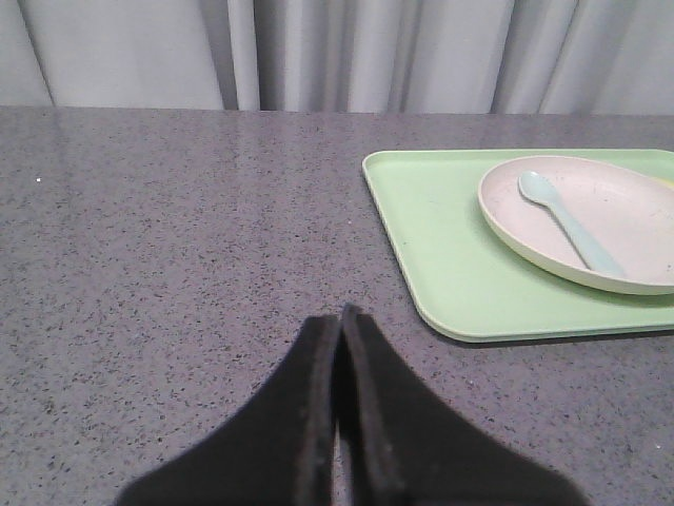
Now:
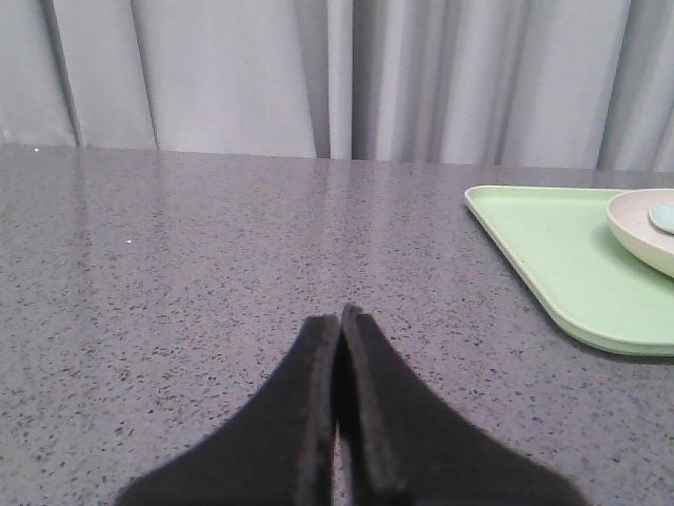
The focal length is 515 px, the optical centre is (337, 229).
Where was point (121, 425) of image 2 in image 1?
[53, 459]
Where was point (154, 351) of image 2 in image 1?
[74, 378]
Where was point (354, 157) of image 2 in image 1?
[262, 106]
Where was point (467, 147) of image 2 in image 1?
[372, 94]
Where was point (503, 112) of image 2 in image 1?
[407, 57]
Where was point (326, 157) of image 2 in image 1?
[234, 108]
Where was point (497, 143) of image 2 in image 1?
[401, 88]
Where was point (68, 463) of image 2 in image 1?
out of view
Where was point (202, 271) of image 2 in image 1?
[113, 277]
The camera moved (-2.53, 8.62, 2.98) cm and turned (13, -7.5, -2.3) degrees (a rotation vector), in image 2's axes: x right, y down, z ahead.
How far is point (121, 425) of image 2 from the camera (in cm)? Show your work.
Match in image 1: (53, 459)
Lens distortion: small
With the camera's turn undone = (53, 459) rotated by (-13, 7.5, 2.3) degrees = (93, 584)
Shift in y = 584 - 425 = 159 px
Pixels from centre = 584 - 229 = 355 px
Depth = (focal length * move down - pixels from centre * move ahead) / shift = (515 * 8.62 - 355 * 2.98) / 159 = (4439.3 - 1057.9) / 159 = 3381.4 / 159 = 21.3 cm
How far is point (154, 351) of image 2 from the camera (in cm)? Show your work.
Match in image 1: (74, 378)
Lens distortion: small
With the camera's turn undone = (74, 378) rotated by (-13, 7.5, 2.3) degrees = (126, 492)
Shift in y = 492 - 351 = 141 px
Pixels from centre = 492 - 229 = 263 px
Depth = (focal length * move down - pixels from centre * move ahead) / shift = (515 * 8.62 - 263 * 2.98) / 141 = (4439.3 - 783.74) / 141 = 3655.56 / 141 = 25.9 cm
